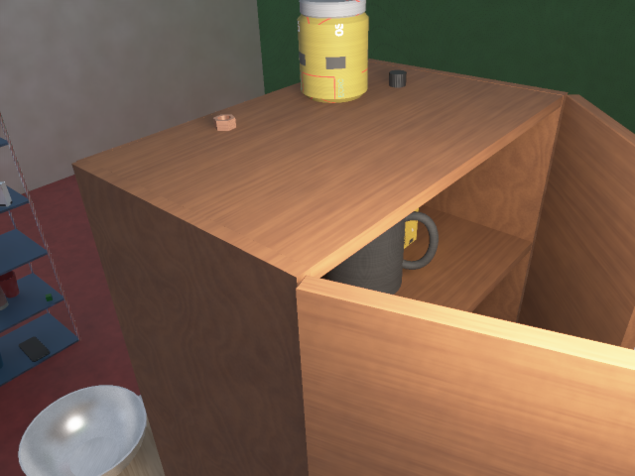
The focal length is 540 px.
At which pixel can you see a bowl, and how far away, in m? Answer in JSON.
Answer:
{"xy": [84, 433], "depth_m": 0.925}

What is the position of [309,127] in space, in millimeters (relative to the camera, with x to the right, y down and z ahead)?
(-8, -109, 531)

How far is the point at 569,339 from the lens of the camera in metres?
0.268

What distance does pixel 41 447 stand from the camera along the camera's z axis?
0.874 m

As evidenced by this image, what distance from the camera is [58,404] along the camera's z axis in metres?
0.911

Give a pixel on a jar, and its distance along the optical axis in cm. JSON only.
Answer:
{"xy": [333, 50], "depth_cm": 55.7}

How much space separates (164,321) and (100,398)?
55.2 centimetres

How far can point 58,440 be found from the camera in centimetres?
90.0

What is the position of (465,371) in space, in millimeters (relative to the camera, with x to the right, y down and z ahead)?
(81, 72, 293)

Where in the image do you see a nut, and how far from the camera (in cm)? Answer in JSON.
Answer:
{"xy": [224, 122], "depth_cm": 52.6}

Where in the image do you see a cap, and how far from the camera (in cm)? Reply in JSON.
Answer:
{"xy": [397, 78], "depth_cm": 62.7}

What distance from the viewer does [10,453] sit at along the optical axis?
5.973 feet

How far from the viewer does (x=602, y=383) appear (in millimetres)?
262

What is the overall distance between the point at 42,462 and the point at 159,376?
1.506ft

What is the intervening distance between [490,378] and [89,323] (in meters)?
2.378

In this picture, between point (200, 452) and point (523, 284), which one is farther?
point (523, 284)

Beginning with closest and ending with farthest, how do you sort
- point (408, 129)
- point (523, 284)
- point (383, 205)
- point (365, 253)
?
point (383, 205) → point (408, 129) → point (365, 253) → point (523, 284)

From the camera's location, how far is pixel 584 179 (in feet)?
1.828

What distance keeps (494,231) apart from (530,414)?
1.481 feet

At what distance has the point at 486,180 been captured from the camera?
0.695m

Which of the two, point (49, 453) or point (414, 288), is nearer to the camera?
point (414, 288)
